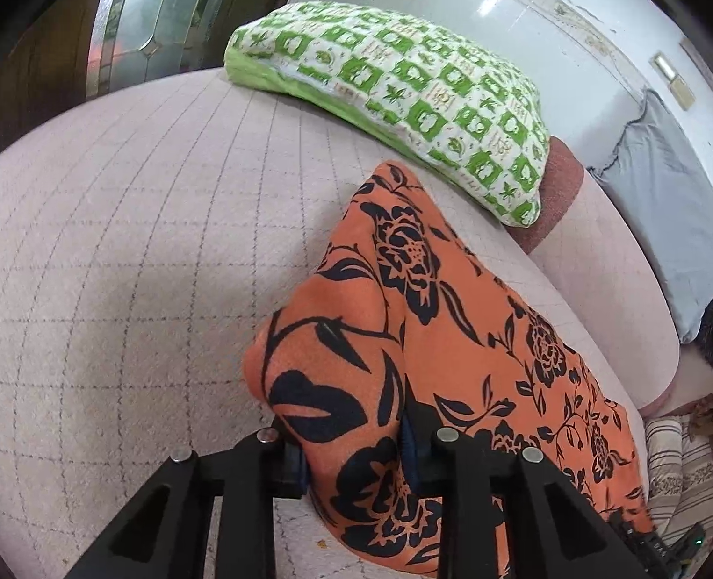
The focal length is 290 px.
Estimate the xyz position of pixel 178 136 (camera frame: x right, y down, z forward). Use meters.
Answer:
(-0.165, -0.147, 0.203)

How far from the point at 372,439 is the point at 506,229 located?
0.518 meters

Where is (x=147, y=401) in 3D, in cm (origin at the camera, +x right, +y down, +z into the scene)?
(-9.3, 4.8, 9.6)

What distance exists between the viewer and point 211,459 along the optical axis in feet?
0.220

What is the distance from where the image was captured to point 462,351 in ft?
0.544

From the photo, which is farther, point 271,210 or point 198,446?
point 271,210

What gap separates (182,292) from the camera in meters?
0.134

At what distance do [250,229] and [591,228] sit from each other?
0.571m

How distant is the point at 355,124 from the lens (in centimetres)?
33.5

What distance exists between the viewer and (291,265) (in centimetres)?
18.0

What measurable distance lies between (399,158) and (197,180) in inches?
10.48

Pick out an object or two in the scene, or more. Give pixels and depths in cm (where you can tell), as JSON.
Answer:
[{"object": "grey cushion", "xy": [668, 210]}, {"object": "pale pink quilted bed cover", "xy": [121, 247], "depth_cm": 12.7}]

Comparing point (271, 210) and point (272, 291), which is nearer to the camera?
point (272, 291)

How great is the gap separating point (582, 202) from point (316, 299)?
0.567 meters

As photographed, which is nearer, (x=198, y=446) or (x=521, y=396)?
(x=198, y=446)

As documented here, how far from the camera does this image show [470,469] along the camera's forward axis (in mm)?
60

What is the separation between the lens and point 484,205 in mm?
374

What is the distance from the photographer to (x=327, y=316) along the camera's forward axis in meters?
0.092
